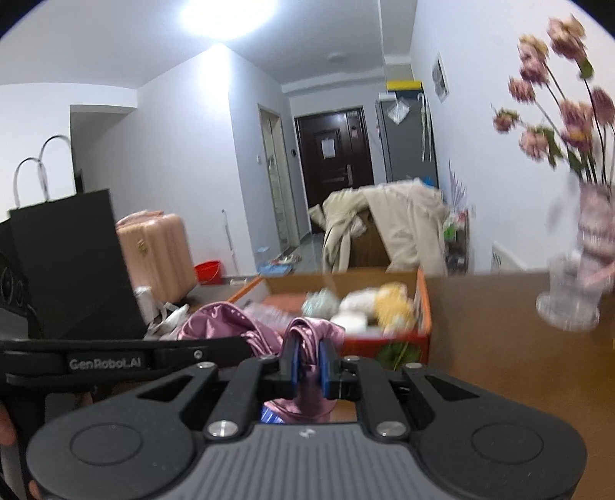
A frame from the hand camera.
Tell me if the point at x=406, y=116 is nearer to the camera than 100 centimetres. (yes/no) no
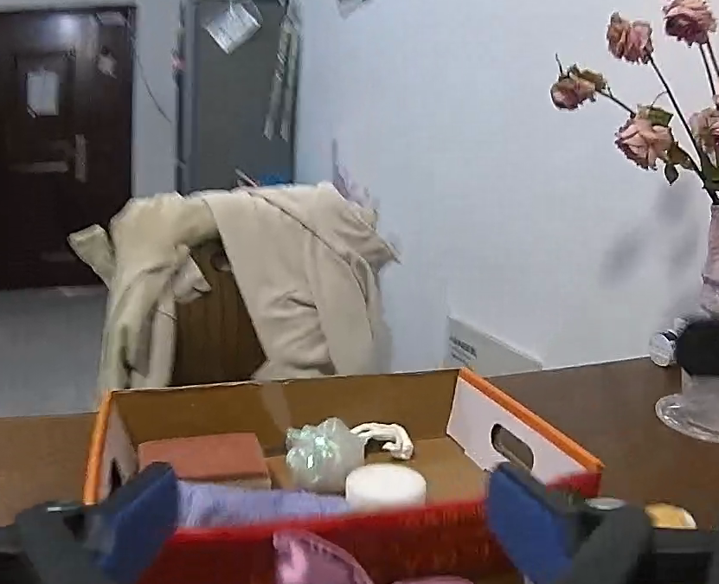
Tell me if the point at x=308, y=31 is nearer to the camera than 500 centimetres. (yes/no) yes
